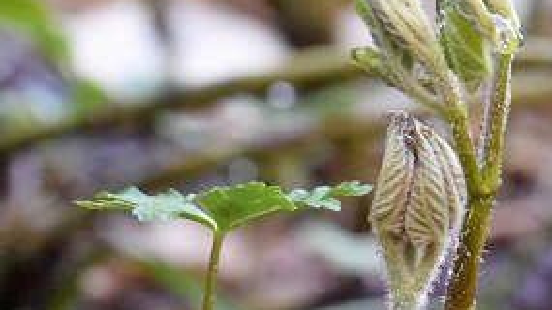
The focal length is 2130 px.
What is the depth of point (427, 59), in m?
0.361
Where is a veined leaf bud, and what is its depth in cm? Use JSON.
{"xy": [399, 31], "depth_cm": 36.0}
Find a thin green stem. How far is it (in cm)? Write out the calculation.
Location: (494, 124)
Opposite edges: (487, 190), (504, 57)
Size in pixels = sqrt((504 - 487)**2 + (190 - 57)**2) = 134 px
Physical size ~ 2.3 cm
Depth = focal length * physical size / size in pixels = 2130 * 2.3 / 134 = 36.6 cm
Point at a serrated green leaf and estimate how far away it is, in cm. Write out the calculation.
Location: (223, 204)
Opposite edges: (84, 208), (367, 188)
Size in pixels = sqrt((367 - 84)**2 + (208 - 188)**2) = 284 px
Physical size ~ 5.2 cm
Depth = focal length * physical size / size in pixels = 2130 * 5.2 / 284 = 39.0 cm
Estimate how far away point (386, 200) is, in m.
0.373
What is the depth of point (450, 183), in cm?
36.8
